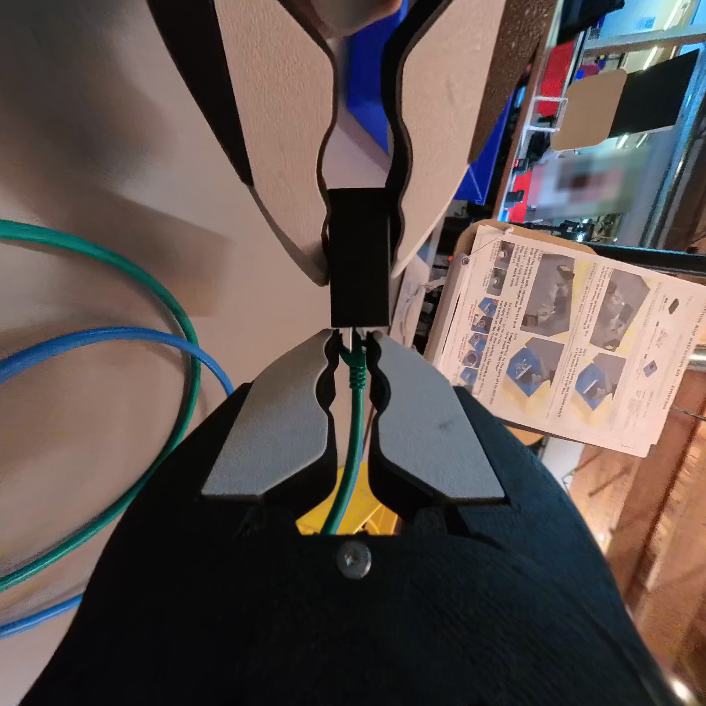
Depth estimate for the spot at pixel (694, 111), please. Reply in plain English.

Maybe 487 cm.

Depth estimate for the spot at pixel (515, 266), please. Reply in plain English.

Maybe 46 cm.

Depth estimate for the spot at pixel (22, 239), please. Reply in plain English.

Maybe 12 cm.

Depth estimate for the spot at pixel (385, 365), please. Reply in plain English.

Maybe 10 cm.

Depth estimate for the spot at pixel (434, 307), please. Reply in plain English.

Maybe 200 cm.

